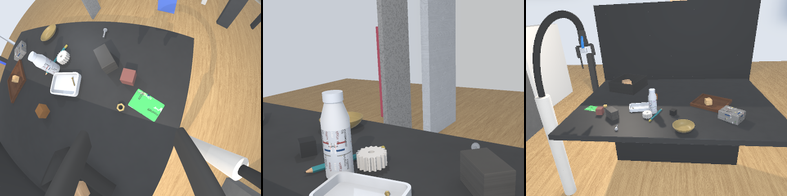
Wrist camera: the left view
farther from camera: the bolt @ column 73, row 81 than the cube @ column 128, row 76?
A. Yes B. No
A.
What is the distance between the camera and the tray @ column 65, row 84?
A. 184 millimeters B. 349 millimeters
B.
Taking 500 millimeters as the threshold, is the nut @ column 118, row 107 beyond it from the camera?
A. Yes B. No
B.
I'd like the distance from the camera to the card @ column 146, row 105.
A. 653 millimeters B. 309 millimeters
B.
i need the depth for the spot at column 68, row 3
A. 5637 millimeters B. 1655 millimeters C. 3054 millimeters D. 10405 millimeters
B.
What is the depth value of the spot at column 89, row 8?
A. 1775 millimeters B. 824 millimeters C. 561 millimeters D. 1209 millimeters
D.
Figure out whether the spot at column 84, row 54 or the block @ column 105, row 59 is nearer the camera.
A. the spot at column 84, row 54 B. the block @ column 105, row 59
B.
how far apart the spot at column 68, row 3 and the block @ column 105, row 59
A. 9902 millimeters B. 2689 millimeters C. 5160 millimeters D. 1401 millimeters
B.
